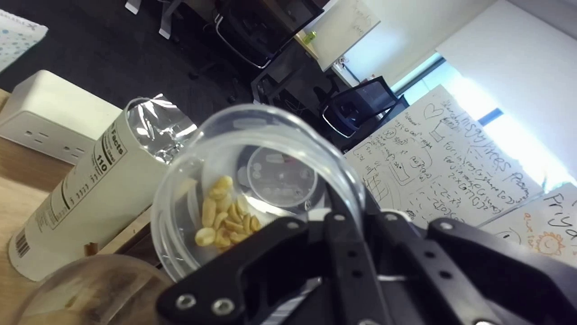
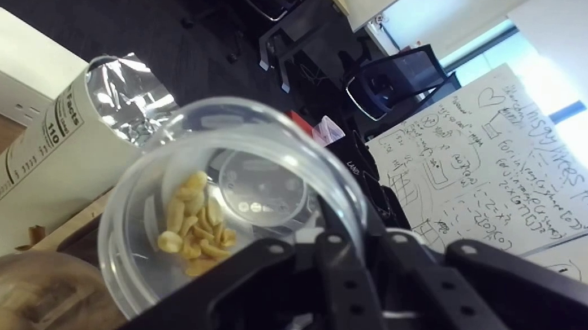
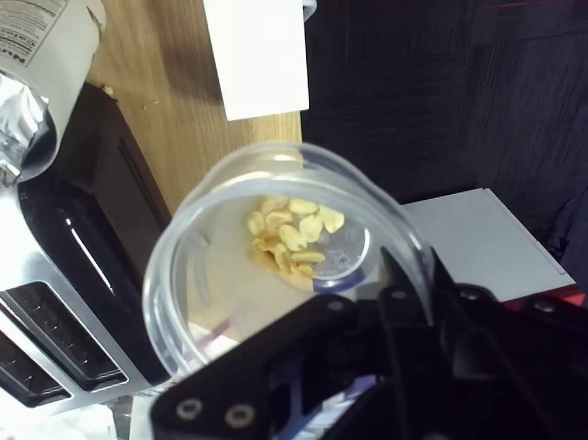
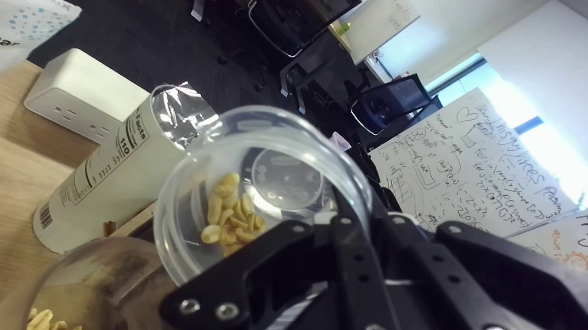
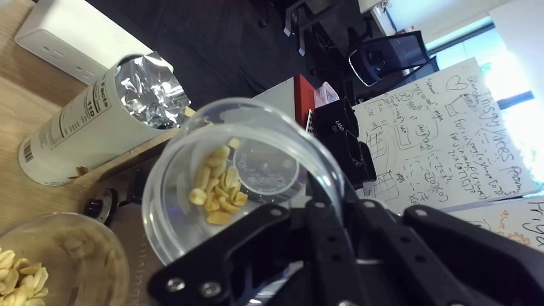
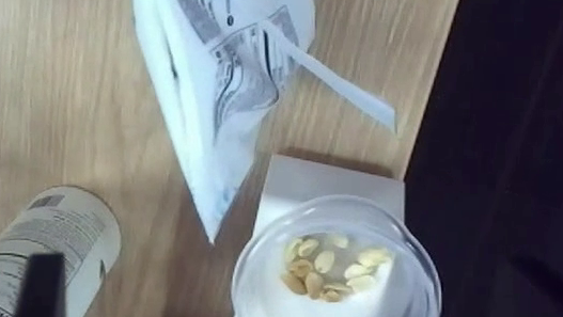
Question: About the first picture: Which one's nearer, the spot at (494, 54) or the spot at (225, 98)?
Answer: Comparing the spot at (494, 54) with the spot at (225, 98), the nearer to the camera is the spot at (225, 98).

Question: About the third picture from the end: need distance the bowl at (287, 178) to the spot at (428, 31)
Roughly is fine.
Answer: distance from the bowl at (287, 178) to the spot at (428, 31) is roughly 4.6m

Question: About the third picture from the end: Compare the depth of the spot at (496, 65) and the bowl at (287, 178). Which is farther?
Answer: Checking the spot at (496, 65) against the bowl at (287, 178), the farther from the camera turns out to be the spot at (496, 65).

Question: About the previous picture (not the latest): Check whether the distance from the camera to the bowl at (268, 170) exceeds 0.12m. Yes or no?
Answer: yes

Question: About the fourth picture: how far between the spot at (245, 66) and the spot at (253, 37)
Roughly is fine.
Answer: The actual distance between the spot at (245, 66) and the spot at (253, 37) is close to 0.3m.

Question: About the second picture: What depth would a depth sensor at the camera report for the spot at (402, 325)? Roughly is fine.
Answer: The distance from the camera to the spot at (402, 325) is 0.1m.

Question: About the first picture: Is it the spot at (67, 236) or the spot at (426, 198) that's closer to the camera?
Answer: Of the spot at (67, 236) and the spot at (426, 198), the lower depth value goes to the spot at (67, 236).

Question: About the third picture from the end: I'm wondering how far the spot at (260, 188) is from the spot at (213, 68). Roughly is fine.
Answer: Measured point to point, the spot at (213, 68) and the spot at (260, 188) are 2.6m apart.

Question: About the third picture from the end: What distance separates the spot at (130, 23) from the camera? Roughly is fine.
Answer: Relative to the camera, the spot at (130, 23) sits at a depth of 2.1m.

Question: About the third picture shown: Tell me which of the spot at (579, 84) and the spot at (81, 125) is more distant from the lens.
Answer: In terms of distance to the camera, between the spot at (579, 84) and the spot at (81, 125) the larger belongs to the spot at (579, 84).

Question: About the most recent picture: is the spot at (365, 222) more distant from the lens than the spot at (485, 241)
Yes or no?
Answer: no

